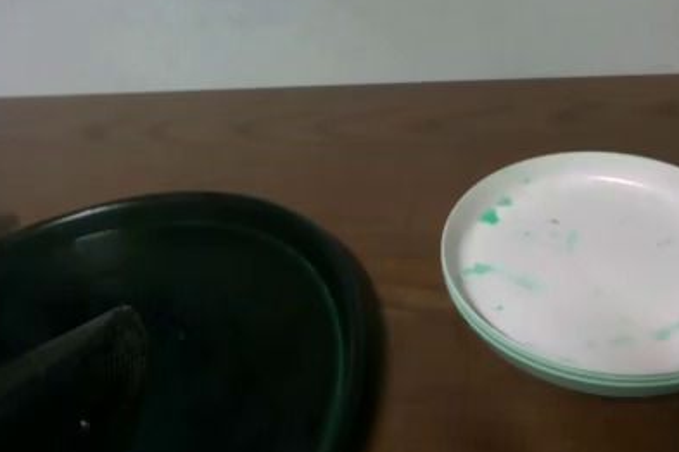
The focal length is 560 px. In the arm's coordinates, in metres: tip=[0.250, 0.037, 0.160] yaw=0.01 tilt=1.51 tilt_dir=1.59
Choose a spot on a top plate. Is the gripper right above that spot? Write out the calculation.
Top plate: pixel (612, 263)
Spot straight below the gripper: below the image
Offset right in the image: about 0.090 m
Offset up in the image: about 0.193 m
Image right, in the arm's axes = (cos(yaw), sin(yaw)) = (cos(0.01), sin(0.01)) = (1.000, 0.010)
Image up, in the arm's axes = (-sin(yaw), cos(yaw)) = (-0.010, 1.000)
Move = offset right * image right + offset up * image up = 0.090 * (1.000, 0.010) + 0.193 * (-0.010, 1.000) = (0.088, 0.194) m
Target = tip + move = (0.250, 0.037) + (0.088, 0.194) = (0.338, 0.231) m
Distance to move = sqrt(0.088^2 + 0.194^2) = 0.213 m
Lined up (within 0.02 m)? 0.213 >= 0.02, so no
